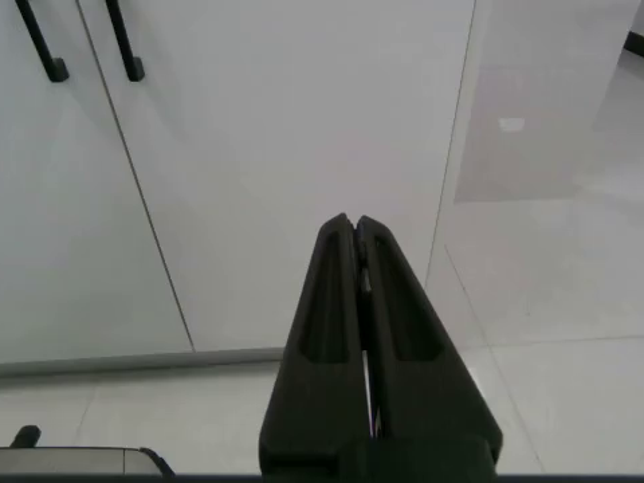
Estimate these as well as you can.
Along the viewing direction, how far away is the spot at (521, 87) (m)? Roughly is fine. 1.03 meters.
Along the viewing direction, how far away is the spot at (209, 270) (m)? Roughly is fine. 0.63 meters.
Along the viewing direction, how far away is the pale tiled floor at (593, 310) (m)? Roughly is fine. 0.89 meters.
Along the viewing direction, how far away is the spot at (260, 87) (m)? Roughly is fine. 0.46 meters.
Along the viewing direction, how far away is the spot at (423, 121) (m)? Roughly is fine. 0.50 meters.
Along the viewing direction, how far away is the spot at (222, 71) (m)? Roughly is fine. 0.45 meters.
